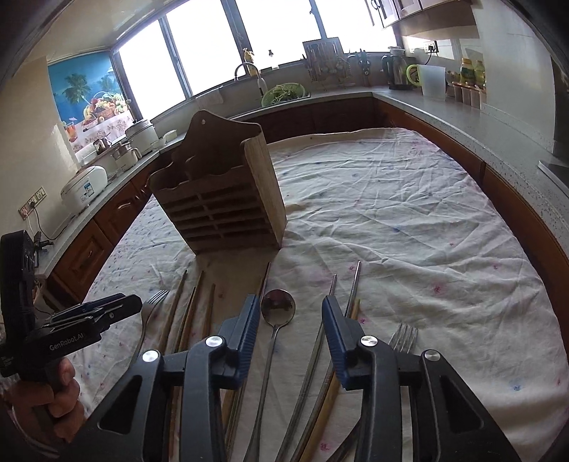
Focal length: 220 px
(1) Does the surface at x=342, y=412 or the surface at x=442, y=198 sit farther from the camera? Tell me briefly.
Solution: The surface at x=442, y=198, I'd say.
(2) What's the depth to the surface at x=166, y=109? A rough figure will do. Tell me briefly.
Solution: About 1640 mm from the camera.
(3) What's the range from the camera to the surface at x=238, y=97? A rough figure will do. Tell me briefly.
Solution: About 1443 mm from the camera.
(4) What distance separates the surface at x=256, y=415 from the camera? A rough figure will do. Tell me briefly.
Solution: Around 138 mm.
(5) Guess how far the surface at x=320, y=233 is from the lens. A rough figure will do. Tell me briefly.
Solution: I'd say 278 mm.
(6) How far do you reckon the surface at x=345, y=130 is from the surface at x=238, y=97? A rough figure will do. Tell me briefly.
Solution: It comes to 962 mm.
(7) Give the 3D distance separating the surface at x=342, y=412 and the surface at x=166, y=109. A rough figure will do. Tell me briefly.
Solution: Around 2470 mm.
